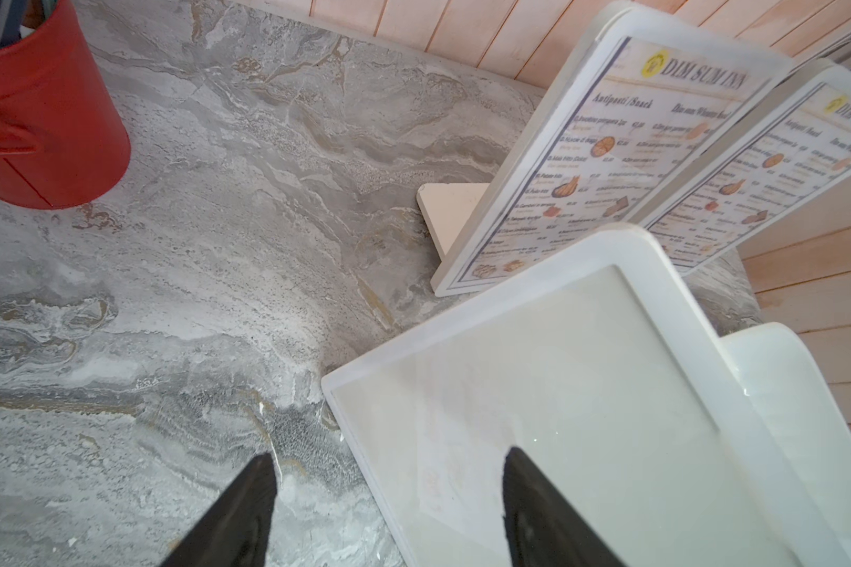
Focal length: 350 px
Query: If the camera turned toward the Dim Sum Inn menu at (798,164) and badly overshot, from which edge of the view would the Dim Sum Inn menu leave, left or right?
Result: Left
Query: To drop the Dim Sum Inn menu out of the shot soonest, which way should the camera pan, left or right?
Result: Left
